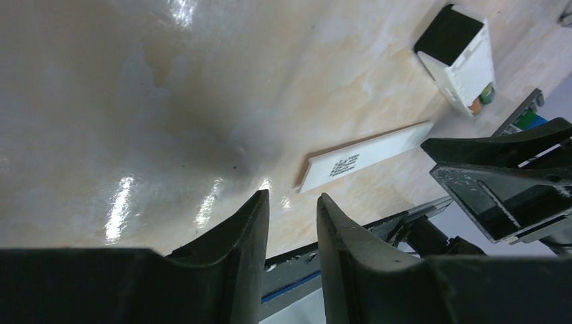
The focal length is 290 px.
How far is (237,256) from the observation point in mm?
73

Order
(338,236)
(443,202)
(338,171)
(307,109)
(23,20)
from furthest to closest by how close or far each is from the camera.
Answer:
(443,202) > (338,171) > (307,109) > (338,236) > (23,20)

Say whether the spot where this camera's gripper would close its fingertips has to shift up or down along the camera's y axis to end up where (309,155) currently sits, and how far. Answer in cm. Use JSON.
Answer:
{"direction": "up", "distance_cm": 2.3}

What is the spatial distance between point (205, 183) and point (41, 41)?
78 mm

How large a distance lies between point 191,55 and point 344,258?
73mm

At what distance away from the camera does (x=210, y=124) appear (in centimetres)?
11.0

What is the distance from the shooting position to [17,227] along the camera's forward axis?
0.091 meters

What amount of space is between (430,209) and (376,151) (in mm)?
453

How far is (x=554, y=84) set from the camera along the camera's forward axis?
55.4 centimetres

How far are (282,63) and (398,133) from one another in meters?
0.149

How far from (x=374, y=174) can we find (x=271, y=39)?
188 mm

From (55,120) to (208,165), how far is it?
0.184 ft

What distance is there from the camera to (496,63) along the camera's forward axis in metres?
0.266

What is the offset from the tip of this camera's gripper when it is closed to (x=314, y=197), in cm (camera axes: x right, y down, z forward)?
(1.8, 0.7, 6.6)

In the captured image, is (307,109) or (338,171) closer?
(307,109)

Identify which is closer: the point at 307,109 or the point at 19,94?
the point at 19,94

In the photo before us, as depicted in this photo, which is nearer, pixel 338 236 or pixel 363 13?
pixel 338 236

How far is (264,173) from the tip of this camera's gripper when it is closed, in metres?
0.020

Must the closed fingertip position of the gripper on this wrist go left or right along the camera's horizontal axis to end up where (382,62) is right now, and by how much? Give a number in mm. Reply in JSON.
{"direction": "right", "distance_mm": 48}

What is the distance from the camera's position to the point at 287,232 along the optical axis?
23.0cm

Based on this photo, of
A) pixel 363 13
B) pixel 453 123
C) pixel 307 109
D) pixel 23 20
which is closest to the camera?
pixel 23 20

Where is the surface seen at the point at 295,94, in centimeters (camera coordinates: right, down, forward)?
(0.2, -3.0, 12.9)

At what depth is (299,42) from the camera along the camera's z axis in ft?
0.361

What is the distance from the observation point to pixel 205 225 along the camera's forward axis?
0.153 metres

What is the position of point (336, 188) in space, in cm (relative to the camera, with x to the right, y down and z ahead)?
(3.6, 2.1, 23.0)

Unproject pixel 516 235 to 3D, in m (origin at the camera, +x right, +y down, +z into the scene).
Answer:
(0.186, 0.061, 0.237)

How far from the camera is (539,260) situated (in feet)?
0.110
